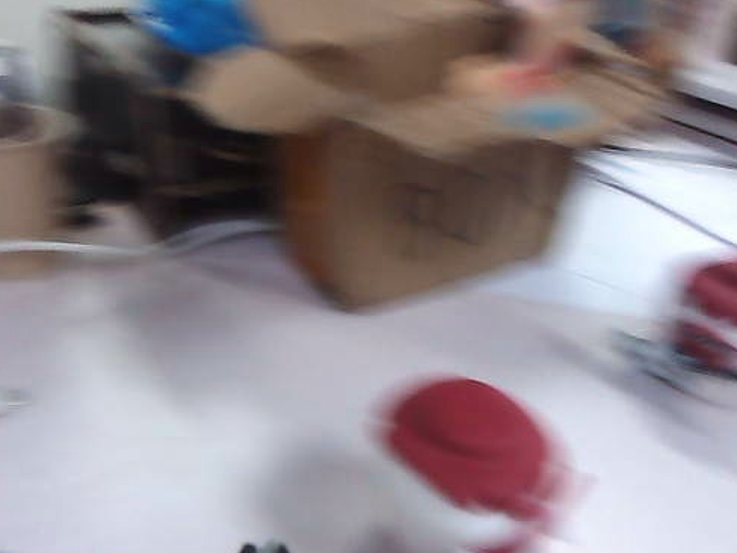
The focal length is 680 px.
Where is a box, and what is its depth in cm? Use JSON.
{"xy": [443, 218], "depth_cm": 41.8}
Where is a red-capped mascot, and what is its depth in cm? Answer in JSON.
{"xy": [465, 458], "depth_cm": 23.3}
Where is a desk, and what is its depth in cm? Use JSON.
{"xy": [142, 429], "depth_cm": 32.9}
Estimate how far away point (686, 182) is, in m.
0.64
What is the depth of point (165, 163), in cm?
43.7
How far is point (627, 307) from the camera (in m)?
0.45
